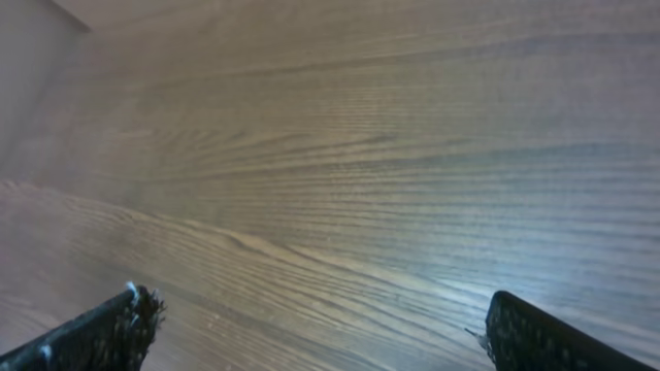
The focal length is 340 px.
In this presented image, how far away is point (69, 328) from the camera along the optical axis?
67 millimetres

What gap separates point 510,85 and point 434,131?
7.2 centimetres

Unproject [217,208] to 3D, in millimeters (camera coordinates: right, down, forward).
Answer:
(-126, 29, 383)

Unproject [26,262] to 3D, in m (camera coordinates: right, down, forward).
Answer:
(-0.479, 0.125, 0.528)

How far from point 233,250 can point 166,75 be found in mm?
349

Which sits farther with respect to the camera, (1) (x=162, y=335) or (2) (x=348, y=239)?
(1) (x=162, y=335)

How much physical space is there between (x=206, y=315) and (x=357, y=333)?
0.163 m

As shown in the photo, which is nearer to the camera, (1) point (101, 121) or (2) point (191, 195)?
(2) point (191, 195)

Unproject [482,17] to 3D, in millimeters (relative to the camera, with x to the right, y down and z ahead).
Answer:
(148, -160, 318)

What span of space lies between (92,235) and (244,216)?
0.899 ft

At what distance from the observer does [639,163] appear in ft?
0.734

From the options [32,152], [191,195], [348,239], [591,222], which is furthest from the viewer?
[32,152]

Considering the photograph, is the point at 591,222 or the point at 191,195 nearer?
the point at 591,222

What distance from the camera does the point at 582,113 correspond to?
0.250 m

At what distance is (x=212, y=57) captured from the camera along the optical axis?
0.498 metres

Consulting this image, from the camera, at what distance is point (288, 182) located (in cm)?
35.0

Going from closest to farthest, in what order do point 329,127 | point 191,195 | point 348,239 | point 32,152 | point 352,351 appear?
point 352,351, point 348,239, point 329,127, point 191,195, point 32,152

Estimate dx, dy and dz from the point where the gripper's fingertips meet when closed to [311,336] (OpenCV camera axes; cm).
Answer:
(-1.3, 9.4, 18.6)

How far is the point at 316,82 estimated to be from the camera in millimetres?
384

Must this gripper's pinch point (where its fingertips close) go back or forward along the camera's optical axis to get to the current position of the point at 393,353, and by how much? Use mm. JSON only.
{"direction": "forward", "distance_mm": 154}

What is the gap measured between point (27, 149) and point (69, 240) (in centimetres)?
33.7

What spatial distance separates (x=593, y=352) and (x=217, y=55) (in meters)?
0.532

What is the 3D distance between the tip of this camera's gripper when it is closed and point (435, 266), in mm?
185

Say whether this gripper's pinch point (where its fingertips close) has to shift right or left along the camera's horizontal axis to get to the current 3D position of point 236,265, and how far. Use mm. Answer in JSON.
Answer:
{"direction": "left", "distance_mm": 92}

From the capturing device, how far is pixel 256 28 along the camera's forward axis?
47.6cm

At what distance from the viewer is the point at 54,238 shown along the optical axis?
517 mm

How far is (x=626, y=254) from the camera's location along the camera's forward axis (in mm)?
210
